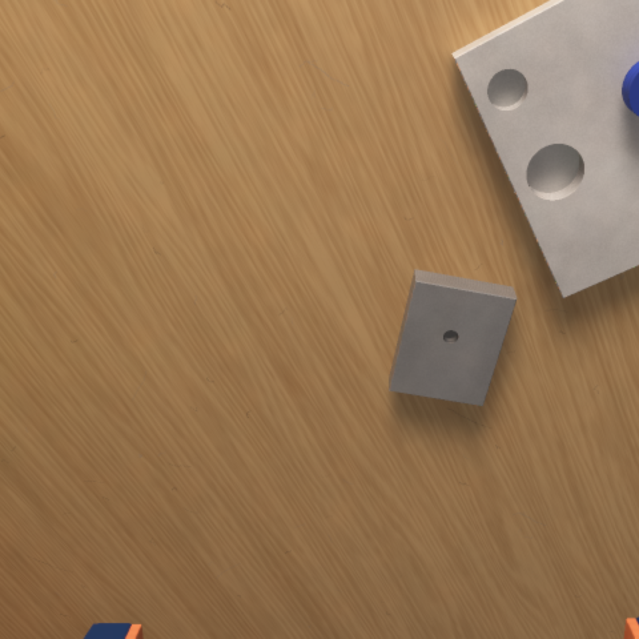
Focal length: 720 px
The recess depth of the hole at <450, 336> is 0.6 cm.
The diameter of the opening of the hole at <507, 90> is 1.8 cm.
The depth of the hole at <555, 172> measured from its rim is 1.1 cm.
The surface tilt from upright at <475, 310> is 90°.
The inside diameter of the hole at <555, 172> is 2.7 cm.
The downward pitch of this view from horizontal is 61°.
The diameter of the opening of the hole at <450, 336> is 0.8 cm.
